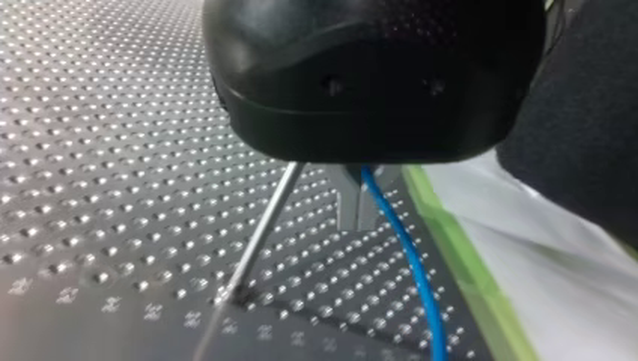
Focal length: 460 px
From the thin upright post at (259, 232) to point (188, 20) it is 20.2 inches.
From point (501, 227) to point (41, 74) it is 19.1 inches.
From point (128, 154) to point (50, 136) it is 1.9 inches.
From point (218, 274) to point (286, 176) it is 3.4 inches.
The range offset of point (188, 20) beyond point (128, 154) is 12.7 inches.
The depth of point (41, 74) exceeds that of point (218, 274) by 3.6 inches.
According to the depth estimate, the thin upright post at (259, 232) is 9.5 inches from the camera.
